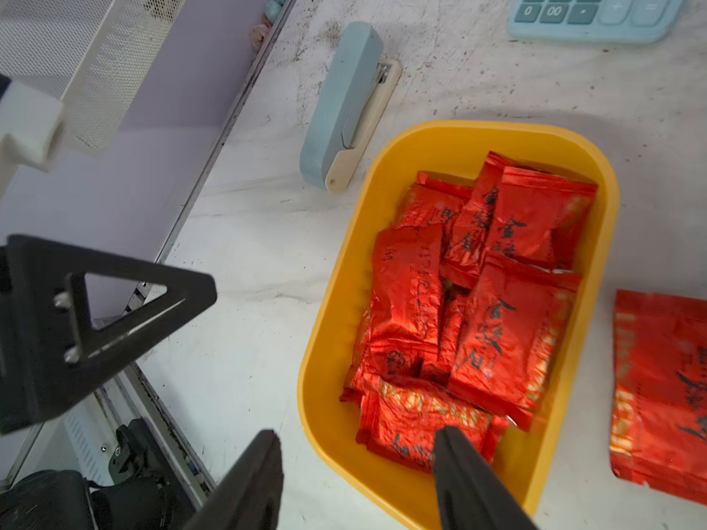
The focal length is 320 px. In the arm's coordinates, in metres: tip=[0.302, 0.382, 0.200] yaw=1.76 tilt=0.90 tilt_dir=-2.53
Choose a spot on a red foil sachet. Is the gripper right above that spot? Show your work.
Red foil sachet: pixel (406, 408)
Where the gripper would land: (454, 410)
Offset right in the picture: about -0.031 m
Offset up in the picture: about 0.001 m
Picture right, in the arm's axes = (cos(yaw), sin(yaw)) = (cos(1.76), sin(1.76)) = (-0.188, 0.982)
Picture up, in the arm's axes = (-sin(yaw), cos(yaw)) = (-0.982, -0.188)
Move = offset right * picture right + offset up * picture up = -0.031 * (-0.188, 0.982) + 0.001 * (-0.982, -0.188) = (0.005, -0.031) m
Goal = tip + move = (0.302, 0.382) + (0.005, -0.031) = (0.307, 0.351) m
Length of the move = sqrt(0.005^2 + (-0.031)^2) = 0.031 m
Lined up (within 0.02 m)? 0.031 >= 0.02, so no
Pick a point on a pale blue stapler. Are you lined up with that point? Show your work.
Pale blue stapler: pixel (362, 80)
Where the gripper would land: (454, 410)
Offset right in the picture: about -0.060 m
Offset up in the picture: about 0.274 m
Picture right, in the arm's axes = (cos(yaw), sin(yaw)) = (cos(1.76), sin(1.76)) = (-0.188, 0.982)
Picture up, in the arm's axes = (-sin(yaw), cos(yaw)) = (-0.982, -0.188)
Move = offset right * picture right + offset up * picture up = -0.060 * (-0.188, 0.982) + 0.274 * (-0.982, -0.188) = (-0.258, -0.110) m
Goal = tip + move = (0.302, 0.382) + (-0.258, -0.110) = (0.044, 0.272) m
Length of the move = sqrt((-0.258)^2 + (-0.110)^2) = 0.280 m
Lined up (within 0.02 m)? 0.280 >= 0.02, so no
